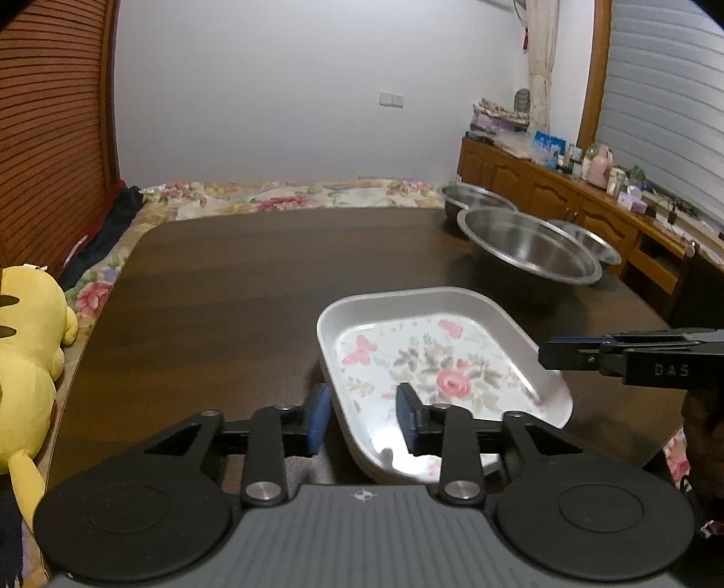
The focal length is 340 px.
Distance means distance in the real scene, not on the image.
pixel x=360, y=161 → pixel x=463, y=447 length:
2300 mm.
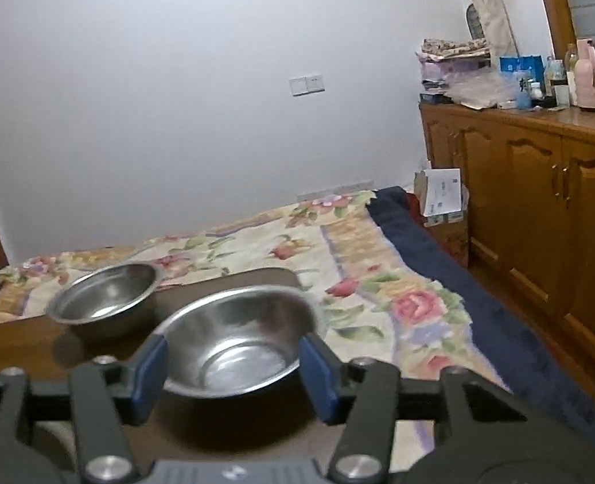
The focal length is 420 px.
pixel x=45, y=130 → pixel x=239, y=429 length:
2201 mm.
